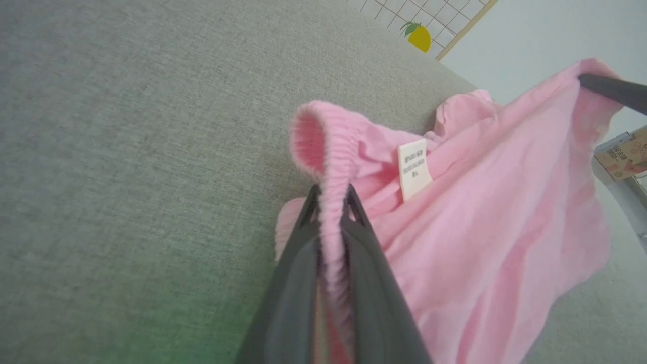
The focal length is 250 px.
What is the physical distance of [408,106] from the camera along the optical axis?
0.214 m

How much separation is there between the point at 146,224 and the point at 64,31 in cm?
10.6

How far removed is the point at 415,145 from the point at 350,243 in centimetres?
7.0

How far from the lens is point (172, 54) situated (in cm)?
13.1

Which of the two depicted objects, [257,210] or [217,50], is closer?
[257,210]

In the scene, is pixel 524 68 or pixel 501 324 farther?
pixel 524 68

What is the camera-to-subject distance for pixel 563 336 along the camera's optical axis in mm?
173

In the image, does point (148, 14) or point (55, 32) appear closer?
point (55, 32)

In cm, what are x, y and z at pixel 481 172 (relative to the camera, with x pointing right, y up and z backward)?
(10.0, 0.0, -15.2)

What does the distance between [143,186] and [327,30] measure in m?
0.194

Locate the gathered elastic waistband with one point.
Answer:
(328, 166)

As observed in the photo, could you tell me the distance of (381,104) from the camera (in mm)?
195

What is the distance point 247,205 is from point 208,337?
0.172 ft

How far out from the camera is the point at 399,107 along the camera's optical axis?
206mm

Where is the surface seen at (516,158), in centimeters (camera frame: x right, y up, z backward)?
(13.4, 0.9, -16.5)

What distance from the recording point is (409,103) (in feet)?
0.713

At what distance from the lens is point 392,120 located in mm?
192

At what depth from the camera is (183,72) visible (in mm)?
129
